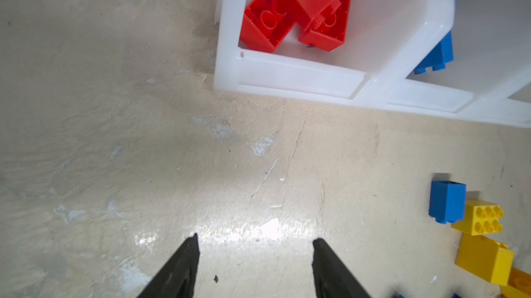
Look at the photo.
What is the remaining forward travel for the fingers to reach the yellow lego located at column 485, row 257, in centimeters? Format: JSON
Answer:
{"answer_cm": 7.9}
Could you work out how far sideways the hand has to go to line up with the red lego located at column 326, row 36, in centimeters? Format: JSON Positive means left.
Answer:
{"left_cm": -5.4}
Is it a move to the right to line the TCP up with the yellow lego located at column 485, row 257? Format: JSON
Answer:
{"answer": true}
